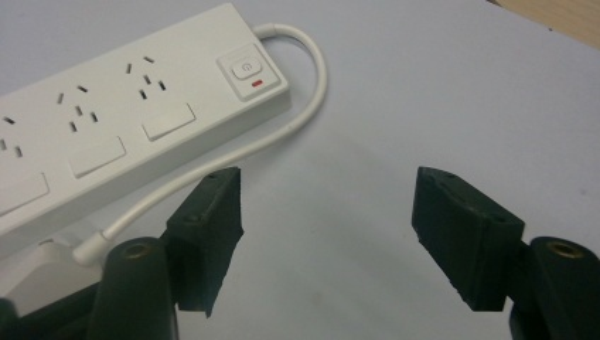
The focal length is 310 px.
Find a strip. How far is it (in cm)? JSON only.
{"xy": [120, 133], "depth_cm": 18.1}
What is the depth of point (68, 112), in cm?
18.5
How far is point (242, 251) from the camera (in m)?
0.181
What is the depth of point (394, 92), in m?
0.224
